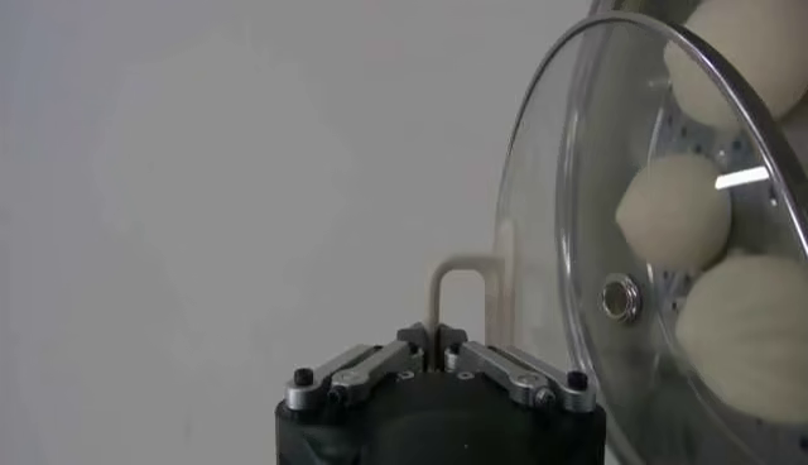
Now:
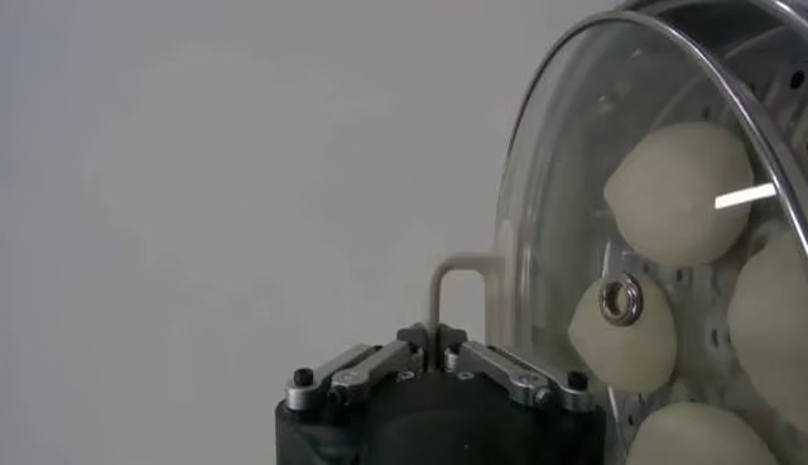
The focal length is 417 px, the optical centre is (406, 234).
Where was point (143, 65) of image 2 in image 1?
out of view
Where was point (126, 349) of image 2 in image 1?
[171, 272]
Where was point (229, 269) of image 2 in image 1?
[264, 195]
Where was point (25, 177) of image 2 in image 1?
[64, 108]
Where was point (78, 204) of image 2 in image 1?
[116, 133]
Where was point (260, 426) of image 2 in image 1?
[300, 343]
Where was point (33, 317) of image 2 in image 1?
[82, 243]
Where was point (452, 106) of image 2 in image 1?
[483, 28]
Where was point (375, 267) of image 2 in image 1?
[407, 191]
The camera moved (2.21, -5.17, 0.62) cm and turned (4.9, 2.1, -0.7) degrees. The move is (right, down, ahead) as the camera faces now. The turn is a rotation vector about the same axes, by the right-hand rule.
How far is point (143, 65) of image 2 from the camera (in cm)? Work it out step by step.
In image 1: out of view, so can't triangulate
Depth ≈ 55.6 cm
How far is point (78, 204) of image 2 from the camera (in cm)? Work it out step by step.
In image 1: (116, 133)
Lens distortion: small
With the camera's turn undone = (116, 133) rotated by (-4.9, -2.1, 0.7) degrees = (99, 164)
Parallax in y = 164 − 204 = -40 px
Pixels from centre = 164 − 234 = -70 px
Depth = (focal length × move down − pixels from centre × move ahead) ÷ parallax = (417 × (-5.17) − (-70) × 0.62) ÷ (-40) = (-2155.89 − (-43.4)) ÷ (-40) = -2112.49 ÷ (-40) = 52.8 cm
